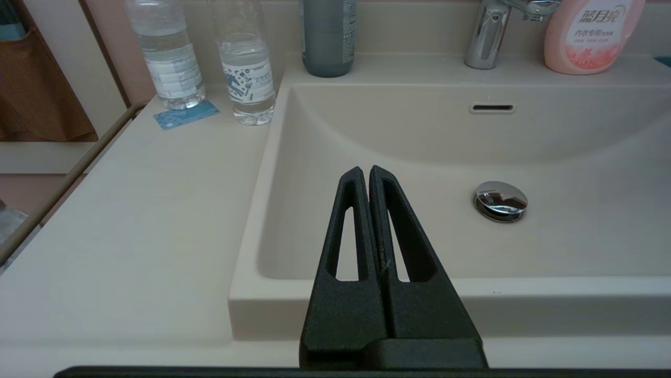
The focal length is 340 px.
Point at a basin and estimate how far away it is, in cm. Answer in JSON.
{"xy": [602, 265], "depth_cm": 37.8}
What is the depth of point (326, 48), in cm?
44.7
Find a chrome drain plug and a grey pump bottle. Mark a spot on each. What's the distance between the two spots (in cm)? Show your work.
Chrome drain plug: pixel (499, 200), depth ≈ 44.9 cm
Grey pump bottle: pixel (332, 55), depth ≈ 45.4 cm
Offset across the image ≈ 29.4 cm
Depth offset = 45.4 − 44.9 = 0.5 cm
Distance = √(offset across the image² + depth offset²) = √(29.4² + 0.5²) = 29.4 cm
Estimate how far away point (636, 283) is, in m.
0.230
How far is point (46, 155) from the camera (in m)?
0.631
